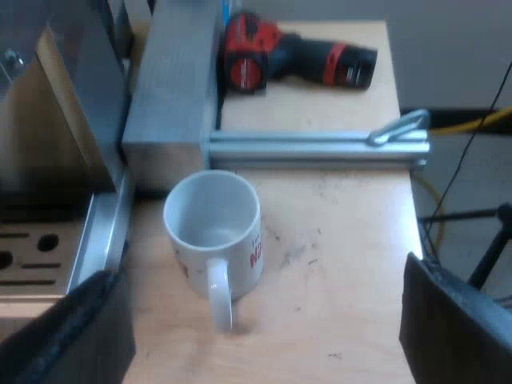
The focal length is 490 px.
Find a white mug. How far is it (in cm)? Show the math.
Position in the image: (214, 231)
Opposite edges: (198, 173), (240, 296)
Apparent size = √((240 − 198)² + (296 − 173)²) = 130 px
Physical size ≈ 12.2 cm
Distance from the camera = focal length × physical size ÷ apparent size = 490 × 12.2 ÷ 130 = 46.0 cm
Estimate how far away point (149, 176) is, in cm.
51.4
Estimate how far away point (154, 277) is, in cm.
48.1
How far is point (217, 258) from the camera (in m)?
0.396
